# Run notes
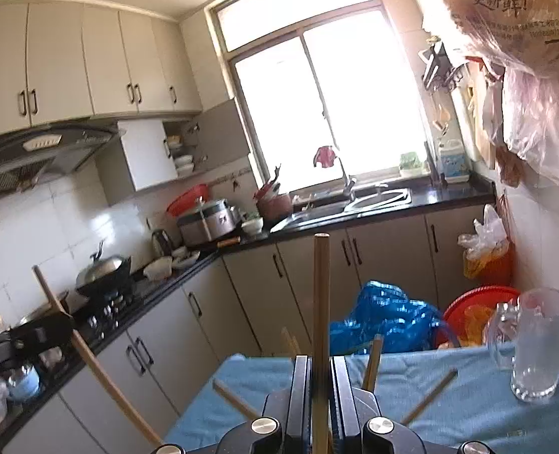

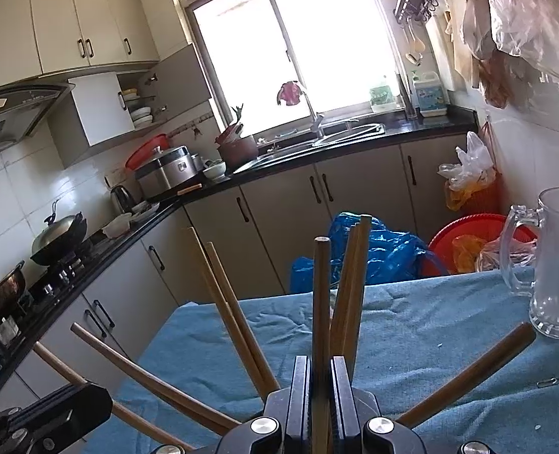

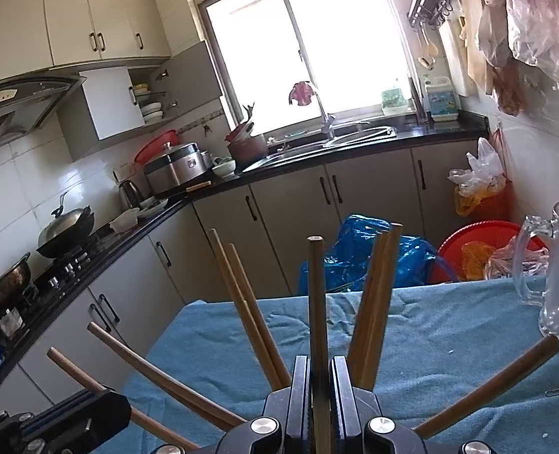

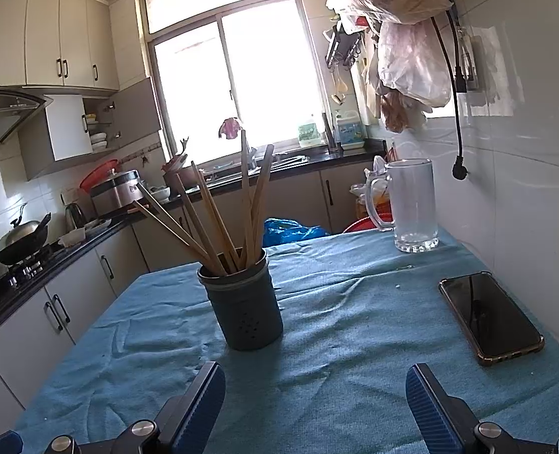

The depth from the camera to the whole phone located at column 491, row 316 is 0.27 m.
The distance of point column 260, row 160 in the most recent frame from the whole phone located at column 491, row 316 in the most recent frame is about 1.89 m.
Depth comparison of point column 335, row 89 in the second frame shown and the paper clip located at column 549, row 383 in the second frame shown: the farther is point column 335, row 89 in the second frame shown.
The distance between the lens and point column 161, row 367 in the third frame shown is 0.43 m.
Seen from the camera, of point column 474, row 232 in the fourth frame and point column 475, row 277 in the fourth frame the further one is point column 474, row 232 in the fourth frame.
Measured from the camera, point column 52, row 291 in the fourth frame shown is 0.98 m away.
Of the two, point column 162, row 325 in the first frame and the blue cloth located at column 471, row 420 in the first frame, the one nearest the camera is the blue cloth located at column 471, row 420 in the first frame.
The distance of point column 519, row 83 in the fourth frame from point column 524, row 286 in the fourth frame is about 0.38 m.
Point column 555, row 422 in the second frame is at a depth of 0.14 m.
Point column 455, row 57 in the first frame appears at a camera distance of 0.61 m.
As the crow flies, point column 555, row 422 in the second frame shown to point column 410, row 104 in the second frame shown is 1.64 m.
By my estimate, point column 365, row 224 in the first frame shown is 1.36 m from the camera.
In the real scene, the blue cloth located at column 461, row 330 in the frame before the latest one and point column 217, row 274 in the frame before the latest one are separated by 1.51 m, point to point.
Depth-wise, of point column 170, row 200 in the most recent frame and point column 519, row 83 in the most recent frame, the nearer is point column 519, row 83 in the most recent frame.
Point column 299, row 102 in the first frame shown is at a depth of 1.97 m.
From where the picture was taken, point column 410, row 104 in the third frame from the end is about 1.48 m away.
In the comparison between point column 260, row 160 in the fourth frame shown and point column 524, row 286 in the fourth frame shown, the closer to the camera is point column 524, row 286 in the fourth frame shown.
